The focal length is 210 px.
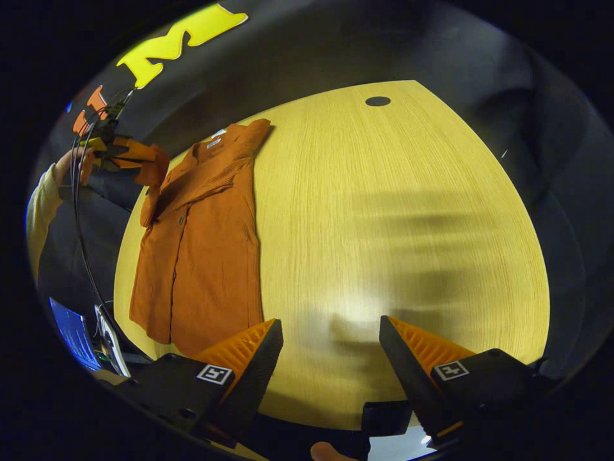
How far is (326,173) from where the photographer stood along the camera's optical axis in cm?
30.5

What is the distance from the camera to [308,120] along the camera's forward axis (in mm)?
405

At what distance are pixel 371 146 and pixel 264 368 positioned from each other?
34.6 cm

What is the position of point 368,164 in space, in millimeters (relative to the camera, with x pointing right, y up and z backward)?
(89, 112, -282)

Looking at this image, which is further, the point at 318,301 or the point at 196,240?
the point at 196,240

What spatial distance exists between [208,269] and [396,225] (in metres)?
0.290

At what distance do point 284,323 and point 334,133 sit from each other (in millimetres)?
364

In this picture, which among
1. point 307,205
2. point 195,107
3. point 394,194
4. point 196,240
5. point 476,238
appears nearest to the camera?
point 476,238

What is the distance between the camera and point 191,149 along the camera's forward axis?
1.754 ft

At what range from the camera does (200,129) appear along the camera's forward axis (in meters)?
0.543

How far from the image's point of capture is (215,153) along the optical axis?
1.598ft

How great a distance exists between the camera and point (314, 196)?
0.293m

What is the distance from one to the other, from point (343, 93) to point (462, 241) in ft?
1.620

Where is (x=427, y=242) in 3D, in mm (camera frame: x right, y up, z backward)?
(134, -15, -200)

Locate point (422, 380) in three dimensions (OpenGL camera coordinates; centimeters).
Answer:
(4.9, -7.7, -5.7)

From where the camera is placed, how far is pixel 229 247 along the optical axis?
306 mm

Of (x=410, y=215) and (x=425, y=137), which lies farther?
(x=425, y=137)

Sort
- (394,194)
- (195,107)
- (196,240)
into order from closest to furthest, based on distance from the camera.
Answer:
(394,194)
(196,240)
(195,107)

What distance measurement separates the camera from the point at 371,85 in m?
0.407

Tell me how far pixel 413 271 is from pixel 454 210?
0.101m

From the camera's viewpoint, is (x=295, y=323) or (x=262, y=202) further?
(x=262, y=202)

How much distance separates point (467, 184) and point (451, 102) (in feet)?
1.363

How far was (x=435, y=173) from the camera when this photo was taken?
23.1cm
